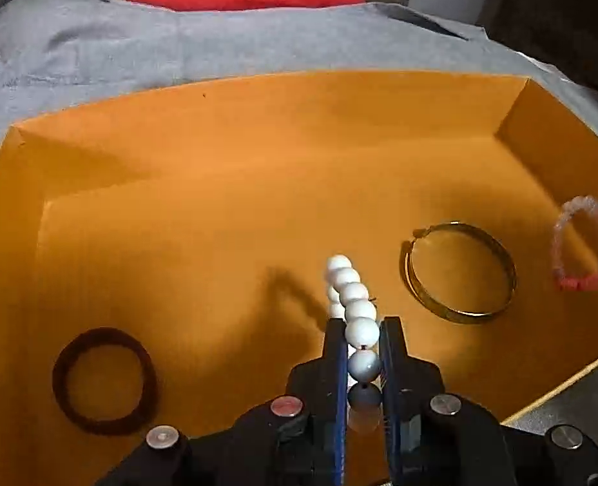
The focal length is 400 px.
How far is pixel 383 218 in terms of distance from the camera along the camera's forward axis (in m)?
0.226

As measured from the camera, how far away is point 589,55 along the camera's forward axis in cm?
60.5

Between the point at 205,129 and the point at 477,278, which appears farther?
the point at 205,129

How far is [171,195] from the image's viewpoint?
0.227m

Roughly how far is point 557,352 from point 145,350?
20.1 cm

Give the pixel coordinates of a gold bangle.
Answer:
[459, 272]

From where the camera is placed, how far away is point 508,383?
0.159 metres

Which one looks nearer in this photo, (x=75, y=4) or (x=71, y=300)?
(x=71, y=300)

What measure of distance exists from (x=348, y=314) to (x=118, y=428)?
10.7 cm

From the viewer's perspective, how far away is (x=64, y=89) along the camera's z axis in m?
0.297

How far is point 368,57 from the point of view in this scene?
37.1 centimetres

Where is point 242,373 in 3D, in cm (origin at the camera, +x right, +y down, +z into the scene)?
(-2.5, 5.5, 16.1)

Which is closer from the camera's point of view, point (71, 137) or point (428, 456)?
point (428, 456)

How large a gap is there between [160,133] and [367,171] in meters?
0.131

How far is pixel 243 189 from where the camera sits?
0.234 metres

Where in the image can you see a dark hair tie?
(105, 382)

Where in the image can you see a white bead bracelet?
[352, 301]

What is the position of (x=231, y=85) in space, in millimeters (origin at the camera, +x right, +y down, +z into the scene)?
(-39, -85, 201)

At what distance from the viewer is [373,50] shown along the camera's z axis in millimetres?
386

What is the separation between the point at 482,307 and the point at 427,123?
0.142 meters
